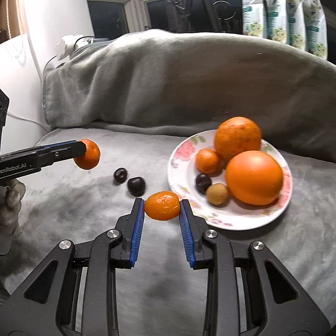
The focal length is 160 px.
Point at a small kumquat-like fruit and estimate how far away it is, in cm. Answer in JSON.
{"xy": [162, 205], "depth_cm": 11.0}
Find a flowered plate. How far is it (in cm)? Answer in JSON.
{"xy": [231, 222], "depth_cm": 14.8}
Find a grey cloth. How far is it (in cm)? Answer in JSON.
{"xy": [76, 206], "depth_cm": 22.3}
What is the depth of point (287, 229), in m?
0.140
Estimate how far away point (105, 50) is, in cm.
24.8
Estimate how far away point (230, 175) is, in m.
0.172
